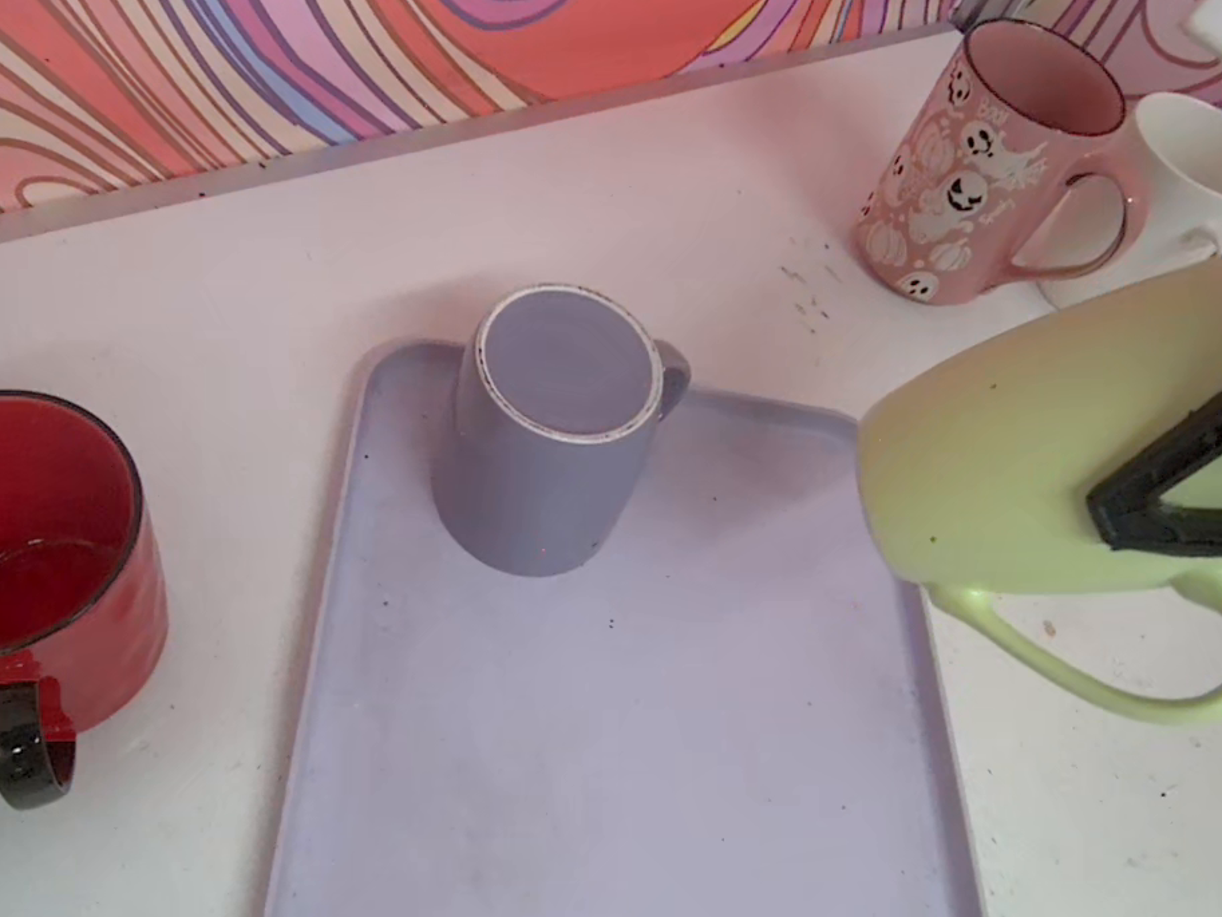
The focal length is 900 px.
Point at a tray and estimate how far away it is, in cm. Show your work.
Position in the image: (608, 836)
Endpoints: (277, 843), (965, 835)
Size in pixels = sqrt((965 - 277)^2 + (843 - 835)^2) = 688 px
True size: about 27.4 cm
Distance = focal length * true size / size in pixels = 900 * 27.4 / 688 = 35.8 cm
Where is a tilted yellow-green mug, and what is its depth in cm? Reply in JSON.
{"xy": [1012, 477], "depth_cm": 25.6}
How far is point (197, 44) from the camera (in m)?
0.455
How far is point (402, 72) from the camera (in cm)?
52.6
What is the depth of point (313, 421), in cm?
41.6
